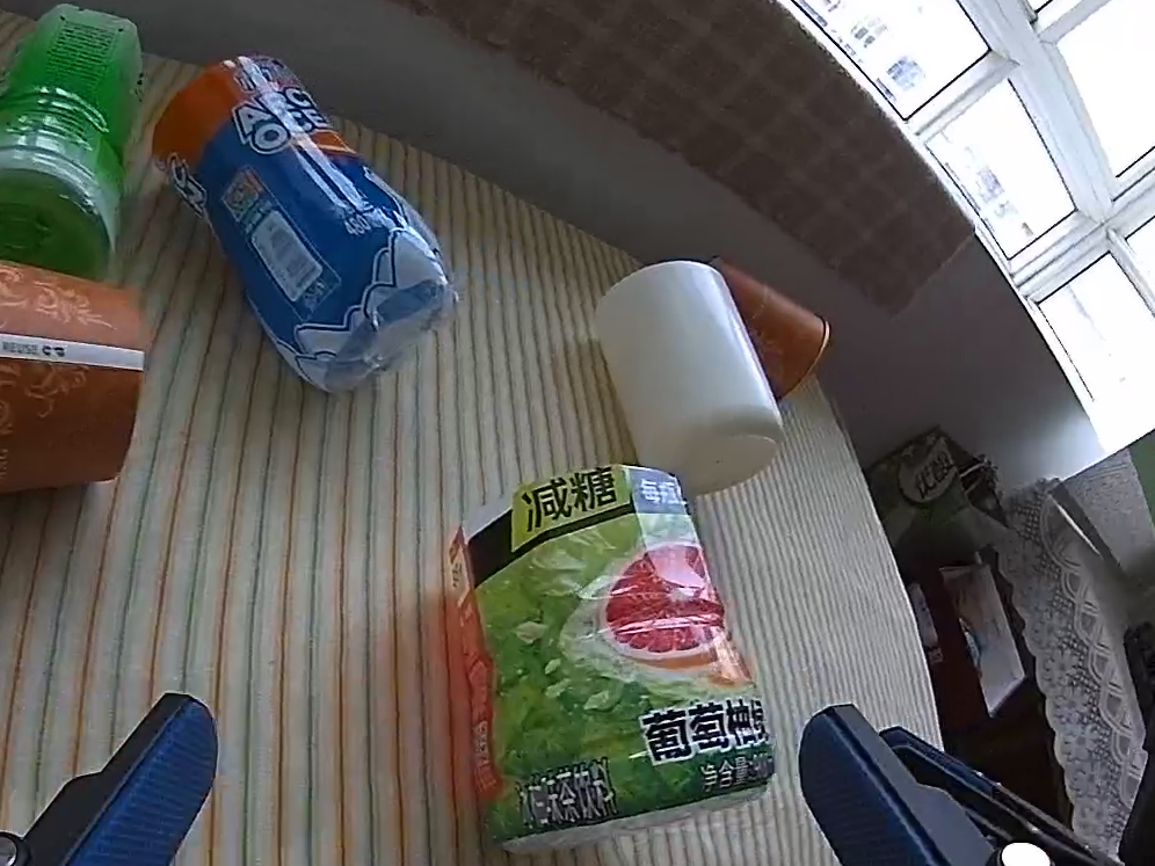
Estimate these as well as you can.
A lid slides in horizontally and hides the green tea bottle seen at (31, 187) only after hiding the white cup. From which side of the image does it enter: left or right?
(1) right
(2) left
1
Coming at the white cup from the same side as the green tea bottle seen at (31, 187): is that the left or right in the camera image?
(1) left
(2) right
1
Looking from the bottom of the picture upward, is the green tea bottle seen at (31, 187) seen earlier than the white cup?
(1) yes
(2) no
2
If detections are sorted by top-left-origin y in ascending order, which comes first, the white cup or the green tea bottle seen at (31, 187)?
(1) the green tea bottle
(2) the white cup
1
Someone ordered these by distance from the lens, farthest first: the white cup, then the green tea bottle seen at (31, 187). Is that correct or wrong?
(1) wrong
(2) correct
2
First claim: the green tea bottle seen at (31, 187) is nearer the camera than the white cup. Second claim: the white cup is nearer the camera than the green tea bottle seen at (31, 187). Which is true, the first claim or the second claim?
(1) the first claim
(2) the second claim
1
